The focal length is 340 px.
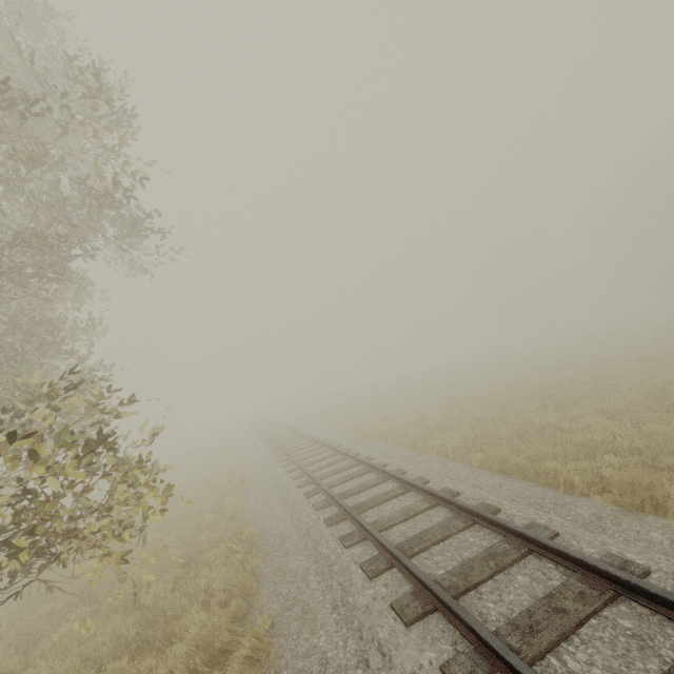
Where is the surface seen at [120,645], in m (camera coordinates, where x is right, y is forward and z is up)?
(-3.71, 5.77, -5.27)

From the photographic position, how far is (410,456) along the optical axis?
10.5 m

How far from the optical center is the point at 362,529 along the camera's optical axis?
6242mm

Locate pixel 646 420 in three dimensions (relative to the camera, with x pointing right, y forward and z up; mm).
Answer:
(8140, 8875, -2205)

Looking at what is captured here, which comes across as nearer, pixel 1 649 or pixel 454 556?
pixel 454 556

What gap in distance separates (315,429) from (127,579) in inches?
568

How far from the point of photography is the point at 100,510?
4543 millimetres

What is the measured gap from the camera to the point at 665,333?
19.7 m

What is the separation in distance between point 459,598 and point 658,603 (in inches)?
74.6

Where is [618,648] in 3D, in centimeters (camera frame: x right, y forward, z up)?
(249, 298, -275)

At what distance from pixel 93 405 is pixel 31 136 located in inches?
176

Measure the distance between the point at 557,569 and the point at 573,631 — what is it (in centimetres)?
95

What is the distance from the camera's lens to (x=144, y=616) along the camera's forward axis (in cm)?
620

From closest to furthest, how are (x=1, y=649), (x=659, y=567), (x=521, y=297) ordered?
(x=659, y=567)
(x=1, y=649)
(x=521, y=297)

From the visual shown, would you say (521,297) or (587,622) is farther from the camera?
(521,297)

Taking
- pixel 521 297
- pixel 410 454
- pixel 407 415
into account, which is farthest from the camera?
pixel 521 297

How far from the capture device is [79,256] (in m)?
7.18

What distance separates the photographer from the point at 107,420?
4859 mm

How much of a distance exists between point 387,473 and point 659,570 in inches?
219

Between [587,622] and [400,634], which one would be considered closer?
[587,622]

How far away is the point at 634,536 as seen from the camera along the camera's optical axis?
446 centimetres

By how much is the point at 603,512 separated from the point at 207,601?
24.0 feet
